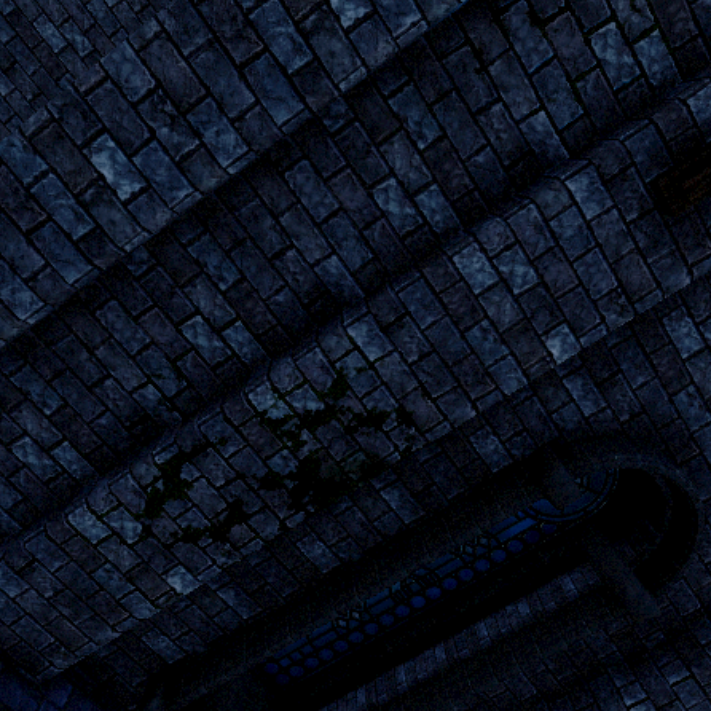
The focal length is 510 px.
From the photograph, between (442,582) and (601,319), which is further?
(442,582)

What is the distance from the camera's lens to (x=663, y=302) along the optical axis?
3.39 metres

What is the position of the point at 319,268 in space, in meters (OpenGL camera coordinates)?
(-0.23, 0.56, -3.18)

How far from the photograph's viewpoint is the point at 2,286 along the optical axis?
282 cm

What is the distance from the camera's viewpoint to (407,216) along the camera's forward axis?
3080 millimetres

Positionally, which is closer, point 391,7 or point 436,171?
point 391,7

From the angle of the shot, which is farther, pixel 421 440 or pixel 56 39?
pixel 56 39

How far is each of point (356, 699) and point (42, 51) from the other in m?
7.05

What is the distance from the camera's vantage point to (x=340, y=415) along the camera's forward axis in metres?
3.26

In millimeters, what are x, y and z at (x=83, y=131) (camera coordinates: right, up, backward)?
(-1433, 1181, -2526)

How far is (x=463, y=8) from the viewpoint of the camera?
2649mm

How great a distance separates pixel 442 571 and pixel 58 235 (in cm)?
402

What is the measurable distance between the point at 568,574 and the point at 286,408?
282 centimetres

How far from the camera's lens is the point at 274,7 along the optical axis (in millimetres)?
2352

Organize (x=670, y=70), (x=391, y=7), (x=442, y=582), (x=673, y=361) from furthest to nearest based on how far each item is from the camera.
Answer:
(x=442, y=582) > (x=673, y=361) > (x=670, y=70) > (x=391, y=7)

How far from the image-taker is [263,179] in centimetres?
295

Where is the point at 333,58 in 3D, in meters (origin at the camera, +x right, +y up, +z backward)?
(-0.11, 1.53, -2.46)

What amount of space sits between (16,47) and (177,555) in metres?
5.46

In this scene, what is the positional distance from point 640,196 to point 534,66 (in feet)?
3.14

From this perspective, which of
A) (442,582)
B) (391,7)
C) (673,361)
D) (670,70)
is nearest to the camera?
(391,7)

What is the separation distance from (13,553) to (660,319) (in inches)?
181

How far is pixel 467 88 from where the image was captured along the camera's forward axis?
281cm

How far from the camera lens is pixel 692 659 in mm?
4328
